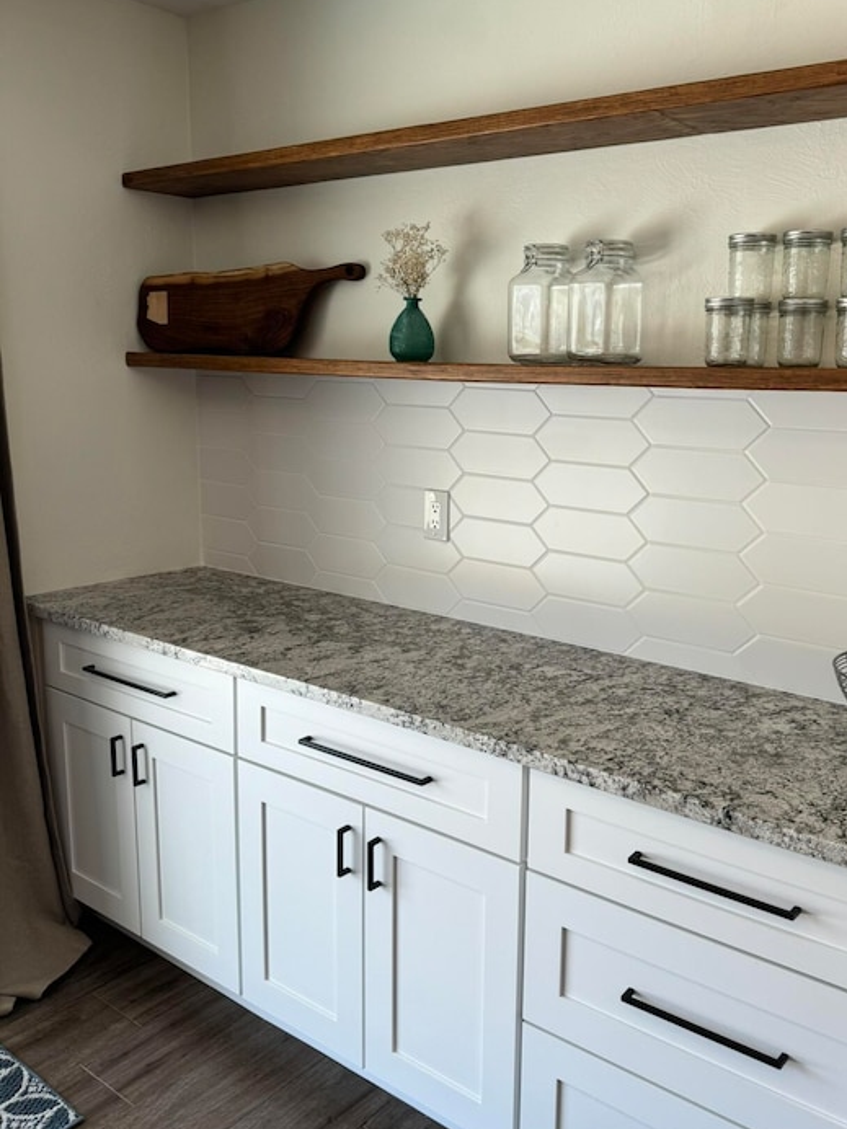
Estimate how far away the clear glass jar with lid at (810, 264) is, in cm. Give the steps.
Opposite edges: (807, 229), (807, 298)
True span ~ 12.1 cm
Span in pixels = 298 - 229 = 69 px
Focal length ~ 990 px
Distance from the camera = focal length * true span / span in pixels = 990 * 12.1 / 69 = 173.6 cm
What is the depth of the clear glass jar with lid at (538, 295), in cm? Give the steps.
Opposite edges: (538, 243), (538, 362)
True span ~ 24.0 cm
Span in pixels = 362 - 243 = 119 px
Distance from the camera = focal length * true span / span in pixels = 990 * 24.0 / 119 = 199.7 cm
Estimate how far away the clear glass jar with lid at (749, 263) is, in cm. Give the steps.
Opposite edges: (757, 232), (757, 301)
True span ~ 12.3 cm
Span in pixels = 301 - 232 = 69 px
Distance from the camera = focal length * true span / span in pixels = 990 * 12.3 / 69 = 176.5 cm
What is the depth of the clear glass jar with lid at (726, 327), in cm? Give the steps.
Opposite edges: (728, 296), (728, 366)
True span ~ 12.6 cm
Span in pixels = 366 - 296 = 70 px
Distance from the camera = focal length * true span / span in pixels = 990 * 12.6 / 70 = 178.2 cm
